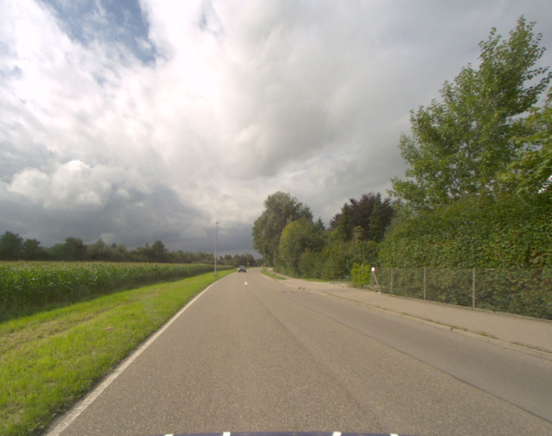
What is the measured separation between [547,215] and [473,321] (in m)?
3.00

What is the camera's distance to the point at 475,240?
11.1 metres

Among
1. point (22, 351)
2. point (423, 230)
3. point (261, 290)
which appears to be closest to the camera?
point (22, 351)

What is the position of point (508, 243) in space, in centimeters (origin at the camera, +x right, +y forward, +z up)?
(614, 990, -80)

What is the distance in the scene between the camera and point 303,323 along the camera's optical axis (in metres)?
9.03

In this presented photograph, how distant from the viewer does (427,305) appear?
12.3m

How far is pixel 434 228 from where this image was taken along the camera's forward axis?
42.4ft

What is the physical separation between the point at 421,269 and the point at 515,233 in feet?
14.1

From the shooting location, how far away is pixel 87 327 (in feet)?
27.3

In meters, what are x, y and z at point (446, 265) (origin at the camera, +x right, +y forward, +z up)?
(5.80, 12.35, -1.74)

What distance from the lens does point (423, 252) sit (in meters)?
13.6

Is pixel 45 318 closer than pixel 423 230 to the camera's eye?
Yes

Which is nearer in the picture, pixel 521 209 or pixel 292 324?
pixel 292 324

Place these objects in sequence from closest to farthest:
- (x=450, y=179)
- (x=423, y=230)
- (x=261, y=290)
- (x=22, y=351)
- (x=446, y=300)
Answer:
(x=22, y=351) < (x=446, y=300) < (x=423, y=230) < (x=450, y=179) < (x=261, y=290)

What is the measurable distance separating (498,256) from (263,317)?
22.5 ft

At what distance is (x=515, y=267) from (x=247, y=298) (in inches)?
403

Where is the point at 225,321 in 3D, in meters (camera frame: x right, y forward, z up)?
(-1.52, 9.09, -3.02)

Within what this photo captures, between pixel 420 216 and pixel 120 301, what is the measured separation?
13965mm

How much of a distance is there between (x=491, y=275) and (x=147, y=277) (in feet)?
88.4

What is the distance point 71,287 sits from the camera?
1557cm

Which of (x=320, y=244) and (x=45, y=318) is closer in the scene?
(x=45, y=318)

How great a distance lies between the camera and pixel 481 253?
10794mm

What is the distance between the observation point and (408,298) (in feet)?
46.8
